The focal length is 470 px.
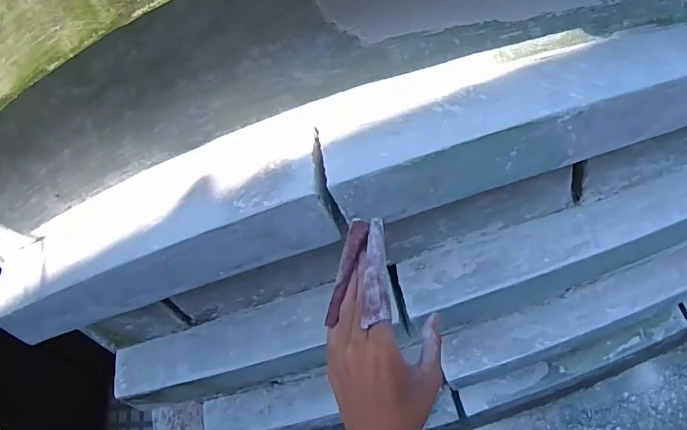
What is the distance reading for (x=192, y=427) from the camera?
131.4cm

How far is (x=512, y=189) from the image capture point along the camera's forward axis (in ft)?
1.849

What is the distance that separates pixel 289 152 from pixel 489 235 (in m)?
0.326

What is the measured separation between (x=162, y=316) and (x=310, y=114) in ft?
1.363

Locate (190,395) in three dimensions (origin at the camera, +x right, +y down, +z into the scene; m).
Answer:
(-0.265, 0.281, 0.695)

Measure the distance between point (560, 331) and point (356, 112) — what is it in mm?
581

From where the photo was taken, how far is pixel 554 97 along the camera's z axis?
0.372 meters

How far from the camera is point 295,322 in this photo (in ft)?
2.142

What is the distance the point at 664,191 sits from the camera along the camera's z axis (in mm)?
557

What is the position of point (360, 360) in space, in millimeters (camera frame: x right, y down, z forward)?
(9, 106, 337)

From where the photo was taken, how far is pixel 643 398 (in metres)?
1.210

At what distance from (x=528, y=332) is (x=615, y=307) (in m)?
0.174

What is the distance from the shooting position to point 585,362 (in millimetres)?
942

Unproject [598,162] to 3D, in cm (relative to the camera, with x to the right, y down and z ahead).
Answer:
(32.3, -6.8, 53.3)

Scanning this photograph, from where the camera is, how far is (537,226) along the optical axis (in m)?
0.611

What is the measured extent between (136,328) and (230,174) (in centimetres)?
39.0

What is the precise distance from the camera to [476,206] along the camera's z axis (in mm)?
586
